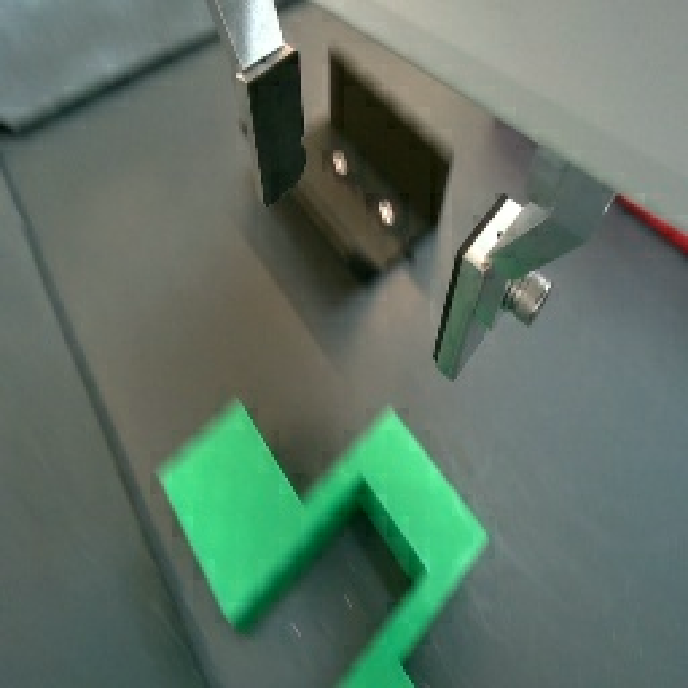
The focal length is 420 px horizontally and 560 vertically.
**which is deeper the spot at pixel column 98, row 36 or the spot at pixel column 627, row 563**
The spot at pixel column 98, row 36.

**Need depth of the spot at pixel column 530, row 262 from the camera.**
10.4 cm.

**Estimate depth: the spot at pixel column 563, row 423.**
23.6 cm.

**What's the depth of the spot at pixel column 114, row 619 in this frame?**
17.5 cm.

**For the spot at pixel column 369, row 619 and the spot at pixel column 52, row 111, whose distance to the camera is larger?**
The spot at pixel column 52, row 111.

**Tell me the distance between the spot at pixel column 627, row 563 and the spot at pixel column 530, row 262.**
16.9 cm.

